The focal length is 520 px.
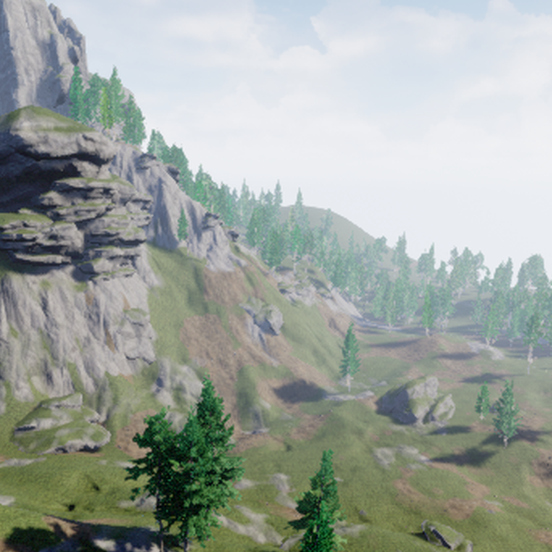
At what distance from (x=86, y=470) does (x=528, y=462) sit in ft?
198

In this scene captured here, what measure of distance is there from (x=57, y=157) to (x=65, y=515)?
51.7 meters

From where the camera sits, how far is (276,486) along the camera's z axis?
62.7 m

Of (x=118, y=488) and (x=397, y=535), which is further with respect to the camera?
(x=118, y=488)

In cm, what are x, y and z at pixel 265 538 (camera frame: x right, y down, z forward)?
(-101, 2589, 4924)

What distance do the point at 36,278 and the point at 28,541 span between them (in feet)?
161

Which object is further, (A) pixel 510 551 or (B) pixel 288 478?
(B) pixel 288 478

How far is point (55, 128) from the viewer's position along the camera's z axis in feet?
259

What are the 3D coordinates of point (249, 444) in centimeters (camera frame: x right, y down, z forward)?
(-381, 2463, 7340)

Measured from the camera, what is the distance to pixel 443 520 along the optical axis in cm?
5732

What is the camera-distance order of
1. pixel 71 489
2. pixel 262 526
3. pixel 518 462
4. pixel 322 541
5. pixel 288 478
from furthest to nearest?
pixel 518 462 > pixel 288 478 > pixel 71 489 > pixel 262 526 > pixel 322 541

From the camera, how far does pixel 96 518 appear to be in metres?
46.4

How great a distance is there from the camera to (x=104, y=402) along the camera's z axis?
74.7 m

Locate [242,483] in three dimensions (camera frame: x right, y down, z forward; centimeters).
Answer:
(-410, 2608, 6305)

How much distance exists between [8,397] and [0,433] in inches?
203

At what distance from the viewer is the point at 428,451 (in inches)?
2932

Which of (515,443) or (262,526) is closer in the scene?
(262,526)

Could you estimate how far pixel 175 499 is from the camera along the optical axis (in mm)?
37174

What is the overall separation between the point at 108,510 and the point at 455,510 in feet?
129

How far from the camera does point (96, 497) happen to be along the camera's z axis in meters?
53.7

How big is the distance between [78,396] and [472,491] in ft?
179

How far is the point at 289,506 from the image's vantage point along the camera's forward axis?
58.6 m

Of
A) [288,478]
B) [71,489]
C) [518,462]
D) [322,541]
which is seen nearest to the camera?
[322,541]
